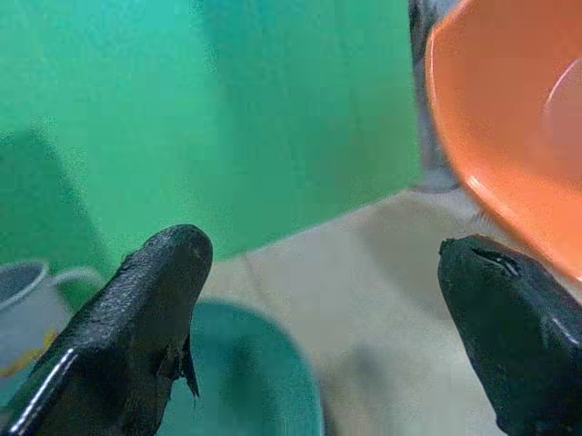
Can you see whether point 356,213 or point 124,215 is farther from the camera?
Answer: Point 356,213 is the more distant one.
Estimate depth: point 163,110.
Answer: That's 0.382 meters.
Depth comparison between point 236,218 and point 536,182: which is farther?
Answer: Point 236,218.
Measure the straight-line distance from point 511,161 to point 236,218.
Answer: approx 0.314 meters
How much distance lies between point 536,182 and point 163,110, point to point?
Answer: Approximately 0.336 meters.
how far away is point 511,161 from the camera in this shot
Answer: Estimated at 0.204 meters.
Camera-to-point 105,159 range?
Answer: About 0.378 meters from the camera.
